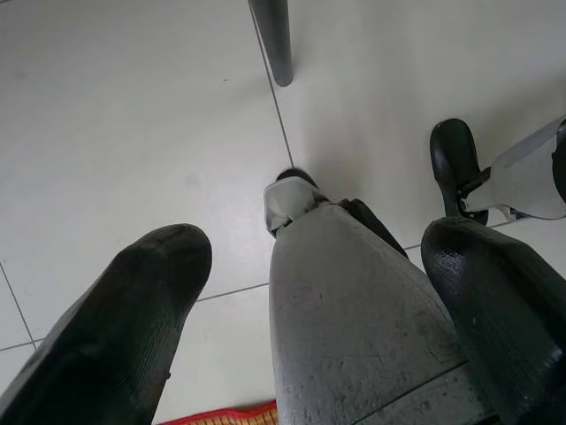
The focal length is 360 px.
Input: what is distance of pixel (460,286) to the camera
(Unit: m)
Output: approx. 0.083 meters
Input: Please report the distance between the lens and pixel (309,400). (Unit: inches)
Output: approx. 4.1 inches
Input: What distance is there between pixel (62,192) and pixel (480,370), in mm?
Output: approx. 718 millimeters
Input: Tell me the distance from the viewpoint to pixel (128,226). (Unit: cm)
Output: approx. 64.4 centimeters
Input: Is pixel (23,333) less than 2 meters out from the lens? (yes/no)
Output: yes
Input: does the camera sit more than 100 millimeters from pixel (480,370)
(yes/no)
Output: no
